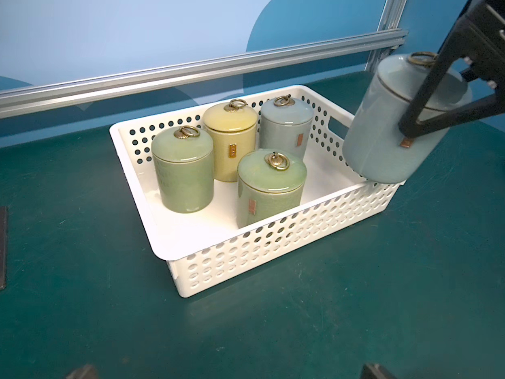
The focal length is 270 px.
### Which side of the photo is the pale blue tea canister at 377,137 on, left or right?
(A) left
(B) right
B

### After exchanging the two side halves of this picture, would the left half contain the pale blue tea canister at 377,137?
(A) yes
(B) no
A

